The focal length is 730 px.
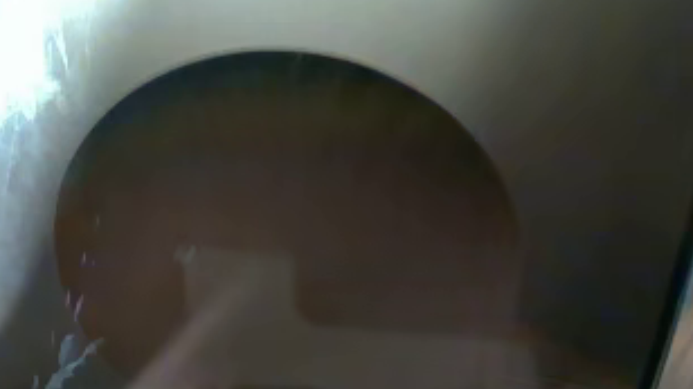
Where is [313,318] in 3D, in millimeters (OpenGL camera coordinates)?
(-4, -14, -82)

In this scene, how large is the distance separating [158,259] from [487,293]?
0.037 metres

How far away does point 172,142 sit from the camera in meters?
0.076

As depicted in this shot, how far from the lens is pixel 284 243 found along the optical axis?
79 mm

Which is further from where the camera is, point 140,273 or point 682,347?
point 682,347

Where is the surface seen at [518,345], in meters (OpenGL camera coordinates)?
(0.020, -0.017, -0.084)

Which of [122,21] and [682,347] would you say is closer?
[122,21]

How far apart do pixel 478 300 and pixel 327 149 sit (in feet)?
0.080

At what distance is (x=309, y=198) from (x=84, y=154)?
0.024 m

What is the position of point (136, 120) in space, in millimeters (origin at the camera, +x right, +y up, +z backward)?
(-22, 8, -75)

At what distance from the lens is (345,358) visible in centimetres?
8.3

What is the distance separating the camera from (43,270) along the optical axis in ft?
0.260

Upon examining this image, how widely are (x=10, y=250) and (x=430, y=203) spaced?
4.6 centimetres

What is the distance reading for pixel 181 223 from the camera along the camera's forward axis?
78 mm

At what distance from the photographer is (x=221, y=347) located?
8.2 centimetres

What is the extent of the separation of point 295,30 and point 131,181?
23 mm

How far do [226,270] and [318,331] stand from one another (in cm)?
1.3

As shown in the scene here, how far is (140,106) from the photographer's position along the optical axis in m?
0.075

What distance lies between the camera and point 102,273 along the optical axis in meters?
0.079

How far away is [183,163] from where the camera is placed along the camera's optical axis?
3.01 inches
